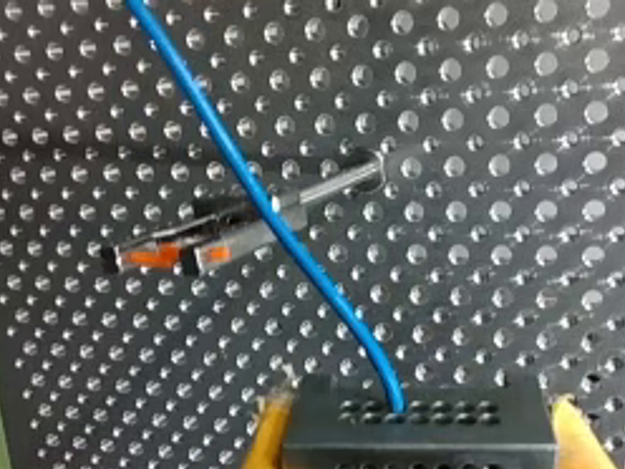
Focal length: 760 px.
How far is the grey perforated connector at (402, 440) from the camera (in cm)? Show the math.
Physical size ≈ 4.0 cm
Edge pixels: (283, 442), (552, 439)
Apparent size = √((552 − 283)² + (442 − 439)²) = 269 px
Distance = focal length × physical size ÷ apparent size = 760 × 4.0 ÷ 269 = 11.3 cm
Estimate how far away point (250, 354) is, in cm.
40.0
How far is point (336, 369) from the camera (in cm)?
38.7
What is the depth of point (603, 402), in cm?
35.0
